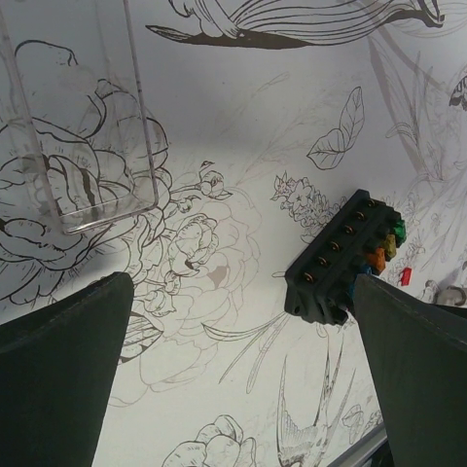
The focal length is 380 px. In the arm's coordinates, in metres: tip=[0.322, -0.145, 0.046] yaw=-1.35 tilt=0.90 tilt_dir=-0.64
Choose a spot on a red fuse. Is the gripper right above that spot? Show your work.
Red fuse: pixel (405, 279)
Spot straight below the gripper: (170, 251)
Gap right in the image ~ 0.274 m
Gap up in the image ~ -0.108 m
Image right, in the arm's axes = (cos(yaw), sin(yaw)) = (cos(-1.35), sin(-1.35)) = (0.219, -0.976)
Image up, in the arm's axes = (-sin(yaw), cos(yaw)) = (0.976, 0.219)
Move = gap right * image right + gap up * image up = 0.274 * (0.219, -0.976) + (-0.108) * (0.976, 0.219) = (-0.045, -0.291) m
New position = tip + move = (0.322, -0.145) + (-0.045, -0.291) = (0.277, -0.436) m
Length of the move = sqrt((-0.045)**2 + (-0.291)**2) = 0.294 m
Lined up (within 0.02 m)? 0.294 >= 0.02, so no
